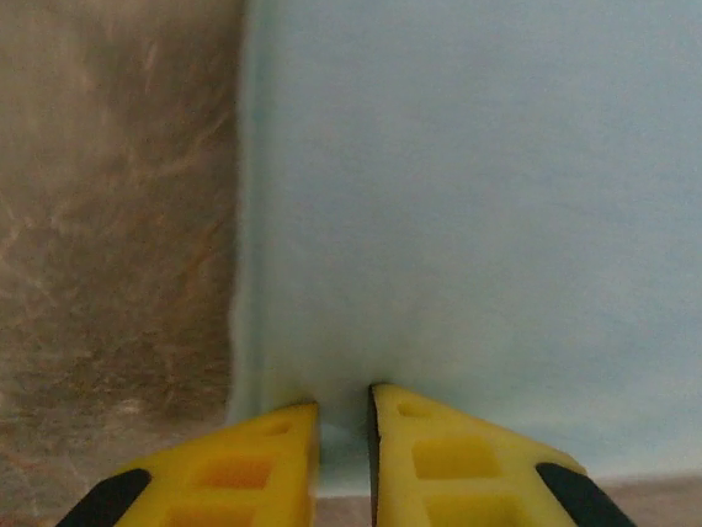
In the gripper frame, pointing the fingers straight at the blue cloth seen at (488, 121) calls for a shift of 1.1 in to the right and 2.0 in up.
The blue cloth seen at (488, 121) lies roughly 2.5 in from the fingertips.
